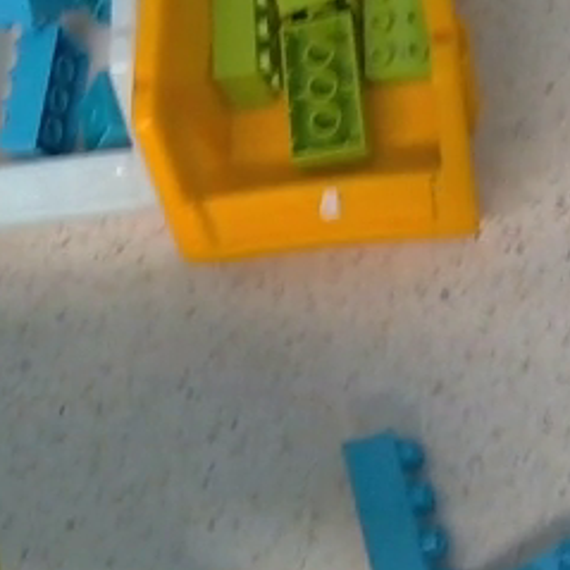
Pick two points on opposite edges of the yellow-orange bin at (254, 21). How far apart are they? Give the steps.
True span: about 11.9 cm
Edge pixels: (138, 33), (451, 2)
Apparent span = sqrt((451 - 138)^2 + (33 - 2)^2) = 315 px
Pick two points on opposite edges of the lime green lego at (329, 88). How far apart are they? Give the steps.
True span: about 3.1 cm
Edge pixels: (287, 94), (358, 85)
Apparent span = sqrt((358 - 287)^2 + (94 - 85)^2) = 72 px
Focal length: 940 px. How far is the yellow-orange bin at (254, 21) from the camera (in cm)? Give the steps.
Distance from the camera = focal length * true span / apparent span = 940 * 11.9 / 315 = 35.5 cm
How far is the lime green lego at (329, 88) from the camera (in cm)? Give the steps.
Distance from the camera = focal length * true span / apparent span = 940 * 3.1 / 72 = 40.5 cm
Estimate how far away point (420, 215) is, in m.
0.35
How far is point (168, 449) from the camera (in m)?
0.39
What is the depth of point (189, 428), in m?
0.39
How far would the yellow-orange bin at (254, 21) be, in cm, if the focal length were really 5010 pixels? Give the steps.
Distance from the camera = focal length * true span / apparent span = 5010 * 11.9 / 315 = 189.3 cm
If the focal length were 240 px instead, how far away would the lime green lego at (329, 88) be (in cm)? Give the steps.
Distance from the camera = focal length * true span / apparent span = 240 * 3.1 / 72 = 10.3 cm
